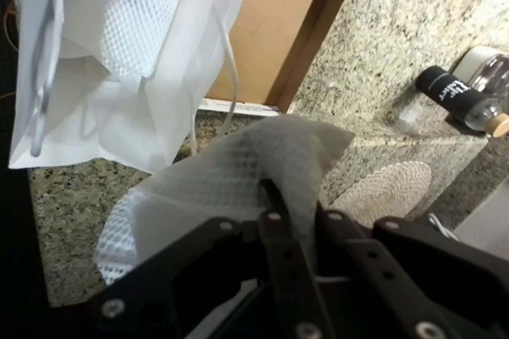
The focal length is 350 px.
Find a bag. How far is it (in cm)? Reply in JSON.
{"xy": [118, 123], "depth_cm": 36.9}
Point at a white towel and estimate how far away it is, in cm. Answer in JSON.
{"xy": [223, 174], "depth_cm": 17.2}
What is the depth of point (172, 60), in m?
0.375
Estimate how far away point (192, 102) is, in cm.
34.4
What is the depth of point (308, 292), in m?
0.080
